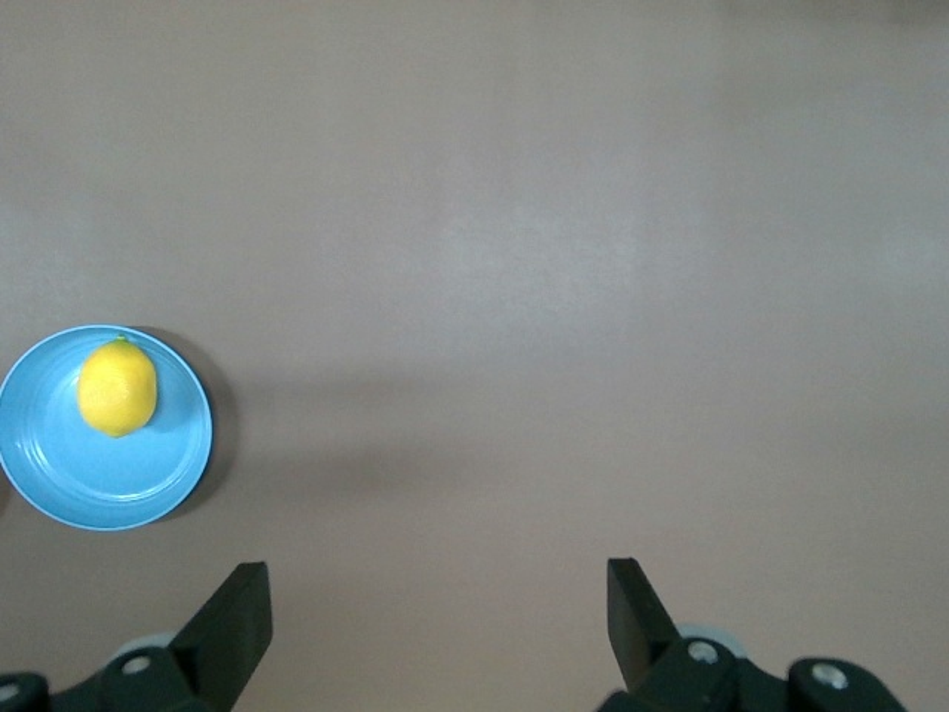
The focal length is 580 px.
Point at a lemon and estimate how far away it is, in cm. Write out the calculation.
Location: (119, 389)
Edges: (87, 358), (149, 420)
Apparent span = sqrt((149 - 87)^2 + (420 - 358)^2) = 88 px
Real span ≈ 7.5 cm
Depth = focal length * real span / apparent span = 580 * 7.5 / 88 = 49.4 cm
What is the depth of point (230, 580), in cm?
13.7
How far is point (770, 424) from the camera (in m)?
0.609
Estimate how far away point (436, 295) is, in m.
0.578
